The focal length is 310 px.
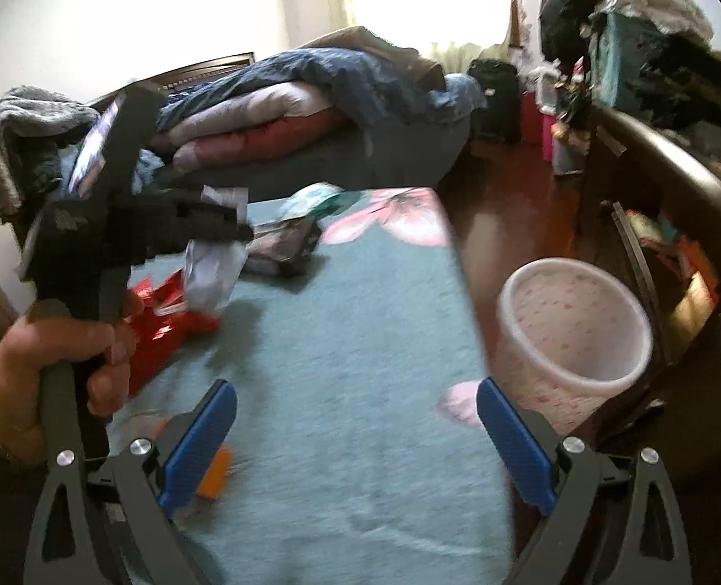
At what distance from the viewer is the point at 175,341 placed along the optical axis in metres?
0.226

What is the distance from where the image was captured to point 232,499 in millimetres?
140

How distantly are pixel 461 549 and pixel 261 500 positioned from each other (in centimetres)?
11.2

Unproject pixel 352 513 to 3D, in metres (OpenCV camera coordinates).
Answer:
(-0.004, 0.116, 0.132)

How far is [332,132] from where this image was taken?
0.603 m

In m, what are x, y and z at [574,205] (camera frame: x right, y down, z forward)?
(1.193, -0.485, 1.381)

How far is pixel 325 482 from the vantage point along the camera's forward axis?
147 mm

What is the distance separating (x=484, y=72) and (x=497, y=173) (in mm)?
1073

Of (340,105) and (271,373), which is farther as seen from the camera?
(340,105)

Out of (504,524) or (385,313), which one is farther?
(385,313)

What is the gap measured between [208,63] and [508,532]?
310.0 cm

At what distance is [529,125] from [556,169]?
27.78 inches

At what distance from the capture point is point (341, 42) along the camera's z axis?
0.561 metres

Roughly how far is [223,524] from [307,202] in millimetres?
347

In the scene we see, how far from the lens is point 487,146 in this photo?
7.100 feet

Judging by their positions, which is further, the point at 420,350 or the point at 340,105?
the point at 340,105

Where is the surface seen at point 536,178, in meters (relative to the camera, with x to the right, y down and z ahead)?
(1.125, -0.731, 1.662)

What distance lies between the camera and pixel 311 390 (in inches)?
7.67

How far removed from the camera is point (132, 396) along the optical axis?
7.75 inches

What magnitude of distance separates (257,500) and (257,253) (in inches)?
8.47

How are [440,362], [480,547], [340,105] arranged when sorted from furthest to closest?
[340,105] → [440,362] → [480,547]

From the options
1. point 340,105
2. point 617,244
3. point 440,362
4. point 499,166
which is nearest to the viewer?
point 440,362

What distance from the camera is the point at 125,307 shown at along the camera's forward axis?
0.453ft
